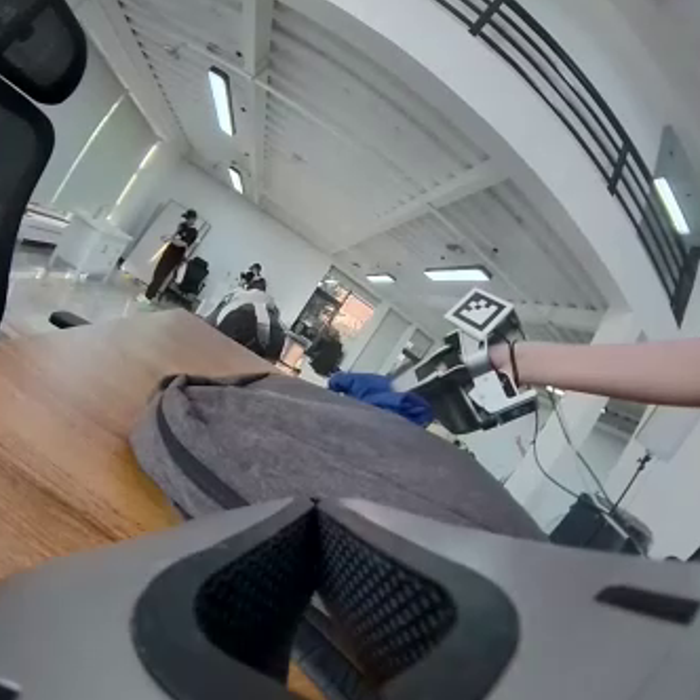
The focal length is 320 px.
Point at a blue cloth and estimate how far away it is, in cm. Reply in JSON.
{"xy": [370, 389], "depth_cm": 44.0}
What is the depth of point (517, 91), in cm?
140.5
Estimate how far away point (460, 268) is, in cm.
319.9
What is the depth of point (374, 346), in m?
4.696
